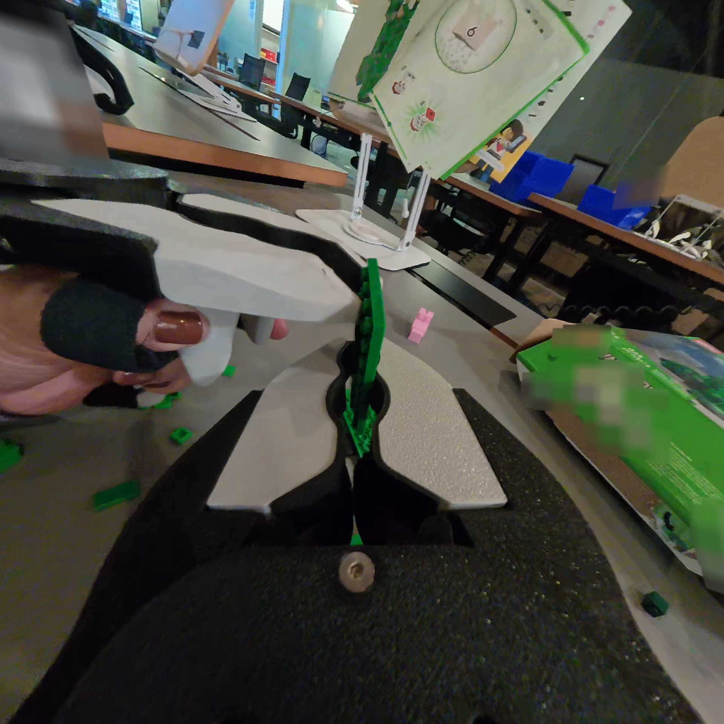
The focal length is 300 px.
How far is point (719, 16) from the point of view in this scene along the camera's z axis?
2.345m

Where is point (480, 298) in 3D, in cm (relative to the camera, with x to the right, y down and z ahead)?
(19.4, -10.4, 49.9)

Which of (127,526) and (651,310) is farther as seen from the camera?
(651,310)

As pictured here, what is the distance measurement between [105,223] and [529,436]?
1.017 feet

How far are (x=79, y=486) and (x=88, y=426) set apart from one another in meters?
0.035

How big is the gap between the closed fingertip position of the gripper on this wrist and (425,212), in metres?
2.420

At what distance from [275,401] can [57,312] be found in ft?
0.202

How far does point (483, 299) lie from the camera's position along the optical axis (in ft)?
1.639

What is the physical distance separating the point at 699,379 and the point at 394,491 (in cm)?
38.3

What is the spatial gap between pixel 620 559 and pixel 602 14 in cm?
49.2

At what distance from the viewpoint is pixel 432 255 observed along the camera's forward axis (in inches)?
23.63

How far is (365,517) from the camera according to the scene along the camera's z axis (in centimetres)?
17.1

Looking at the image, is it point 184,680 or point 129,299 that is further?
point 129,299

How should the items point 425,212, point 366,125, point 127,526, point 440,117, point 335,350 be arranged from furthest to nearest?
point 425,212 → point 366,125 → point 440,117 → point 335,350 → point 127,526

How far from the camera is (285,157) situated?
639 millimetres

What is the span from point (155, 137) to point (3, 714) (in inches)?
24.89

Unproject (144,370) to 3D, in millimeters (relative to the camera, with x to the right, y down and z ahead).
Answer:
(-68, 3, 95)

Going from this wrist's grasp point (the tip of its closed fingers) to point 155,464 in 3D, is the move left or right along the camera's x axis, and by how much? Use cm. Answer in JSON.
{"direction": "left", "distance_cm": 10.9}

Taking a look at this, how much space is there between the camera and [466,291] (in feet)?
1.659

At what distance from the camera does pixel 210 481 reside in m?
0.068

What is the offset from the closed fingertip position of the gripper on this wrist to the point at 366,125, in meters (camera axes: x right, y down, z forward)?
(0.008, -0.351, 0.318)

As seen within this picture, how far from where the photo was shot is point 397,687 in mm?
39

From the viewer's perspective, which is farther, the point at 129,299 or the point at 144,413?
the point at 144,413

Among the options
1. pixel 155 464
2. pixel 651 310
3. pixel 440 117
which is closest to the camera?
pixel 155 464

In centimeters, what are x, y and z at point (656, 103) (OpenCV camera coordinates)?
(257.0, -225.5, 264.9)

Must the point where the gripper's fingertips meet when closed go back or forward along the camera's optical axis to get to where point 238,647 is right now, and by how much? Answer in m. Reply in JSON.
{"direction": "back", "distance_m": 0.102}

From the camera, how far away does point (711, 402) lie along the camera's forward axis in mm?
256
